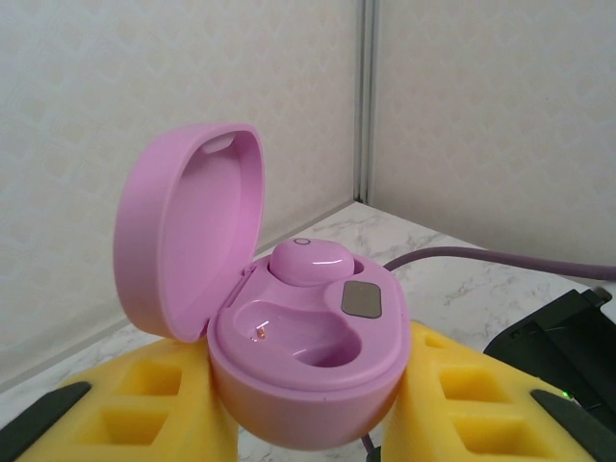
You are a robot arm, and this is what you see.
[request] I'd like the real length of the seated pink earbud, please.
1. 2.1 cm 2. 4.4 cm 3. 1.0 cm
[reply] 1. 2.1 cm
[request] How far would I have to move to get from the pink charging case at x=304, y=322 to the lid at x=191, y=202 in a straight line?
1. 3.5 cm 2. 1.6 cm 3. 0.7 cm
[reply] 1. 3.5 cm
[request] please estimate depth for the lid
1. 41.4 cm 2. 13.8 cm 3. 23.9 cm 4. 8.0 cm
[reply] 4. 8.0 cm
